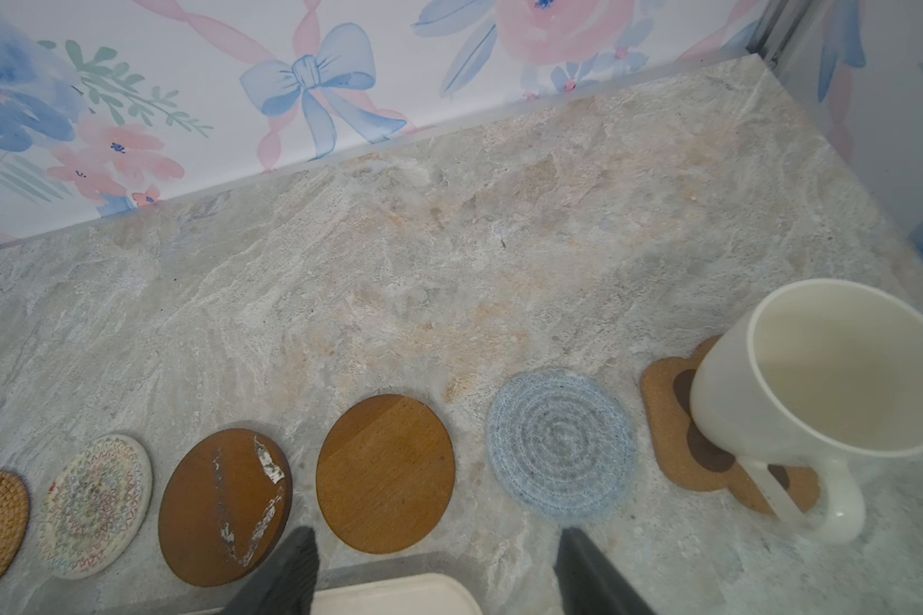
The lateral move that lines the hand up with the light blue-grey knitted round is 9.5 centimeters to the right.
The arm's lateral step to align the jaws with the cream-white mug is 23.4 centimeters to the right.
Laterally, the brown paw-shaped cork coaster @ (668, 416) lies away from the gripper tips by 17.2 centimeters to the right.
The distance from the camera to the brown paw-shaped cork coaster is 27.2 centimeters.
Projected onto the approach axis, the distance from the fingertips to the cream-white mug comes to 12.0 centimeters.
